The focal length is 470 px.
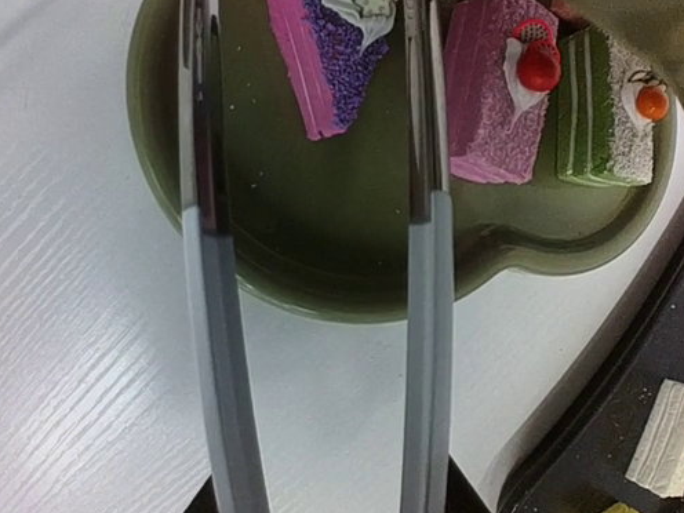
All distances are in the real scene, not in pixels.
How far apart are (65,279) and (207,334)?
0.104m

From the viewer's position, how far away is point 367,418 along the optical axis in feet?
0.584

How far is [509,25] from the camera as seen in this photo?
13.7 cm

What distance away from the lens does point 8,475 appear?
0.456 feet

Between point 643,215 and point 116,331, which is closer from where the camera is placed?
point 116,331

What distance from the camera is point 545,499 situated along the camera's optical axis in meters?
0.215

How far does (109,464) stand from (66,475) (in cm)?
1.9

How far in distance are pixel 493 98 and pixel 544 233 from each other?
0.072 metres

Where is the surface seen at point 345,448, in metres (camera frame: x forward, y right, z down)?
(0.177, 0.001, 0.076)

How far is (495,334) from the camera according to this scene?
0.192m

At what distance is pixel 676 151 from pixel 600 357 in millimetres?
126

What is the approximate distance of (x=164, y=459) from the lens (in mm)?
157

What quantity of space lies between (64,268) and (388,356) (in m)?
0.121

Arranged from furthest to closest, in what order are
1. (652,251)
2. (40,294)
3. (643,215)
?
(652,251), (643,215), (40,294)

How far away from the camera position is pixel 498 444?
7.88 inches

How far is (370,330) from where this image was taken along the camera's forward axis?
6.85 inches

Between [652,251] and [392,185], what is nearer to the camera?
[392,185]

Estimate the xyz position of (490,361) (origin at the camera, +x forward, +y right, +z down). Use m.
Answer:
(0.192, 0.063, 0.045)

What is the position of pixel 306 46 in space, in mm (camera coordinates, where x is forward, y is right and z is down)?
(128, -10, -61)

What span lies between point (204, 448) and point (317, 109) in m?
0.125

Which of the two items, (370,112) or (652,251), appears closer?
(370,112)

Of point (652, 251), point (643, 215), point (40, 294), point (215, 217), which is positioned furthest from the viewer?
point (652, 251)

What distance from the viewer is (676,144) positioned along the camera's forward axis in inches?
8.66
